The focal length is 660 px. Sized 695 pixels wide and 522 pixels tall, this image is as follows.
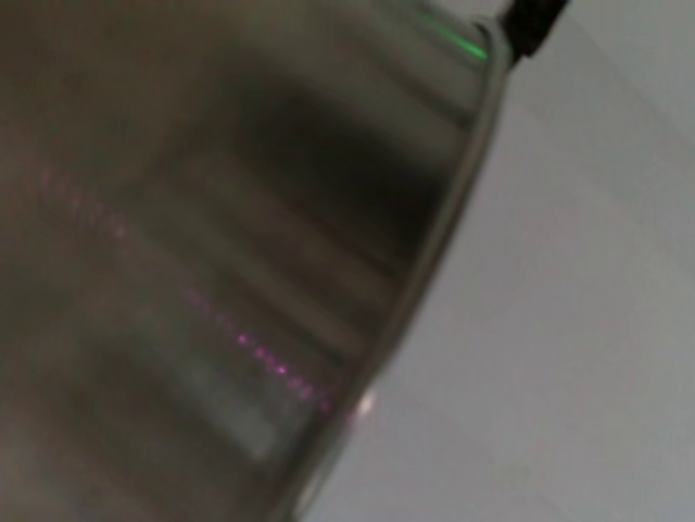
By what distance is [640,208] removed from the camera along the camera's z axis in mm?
406

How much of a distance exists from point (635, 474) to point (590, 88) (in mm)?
260

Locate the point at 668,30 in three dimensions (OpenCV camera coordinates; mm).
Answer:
(174, -128, 368)

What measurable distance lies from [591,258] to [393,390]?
0.499ft

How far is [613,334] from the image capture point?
427mm

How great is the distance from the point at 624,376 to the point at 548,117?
17.8 centimetres

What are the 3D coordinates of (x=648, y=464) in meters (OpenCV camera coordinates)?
(0.199, 0.137, 0.449)

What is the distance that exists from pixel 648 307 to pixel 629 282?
22 mm

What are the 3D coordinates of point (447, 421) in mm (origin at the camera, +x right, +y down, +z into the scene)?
(63, 107, 444)

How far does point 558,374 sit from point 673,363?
7.3 cm

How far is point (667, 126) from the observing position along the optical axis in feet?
1.28

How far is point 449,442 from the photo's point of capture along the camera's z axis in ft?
1.47

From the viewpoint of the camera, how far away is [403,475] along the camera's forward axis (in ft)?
1.48

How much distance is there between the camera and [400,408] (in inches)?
17.31

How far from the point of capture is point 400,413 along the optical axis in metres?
0.44

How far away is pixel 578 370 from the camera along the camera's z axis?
0.43 m

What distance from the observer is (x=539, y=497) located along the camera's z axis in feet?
1.51

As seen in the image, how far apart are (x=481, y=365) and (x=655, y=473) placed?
14.3 cm
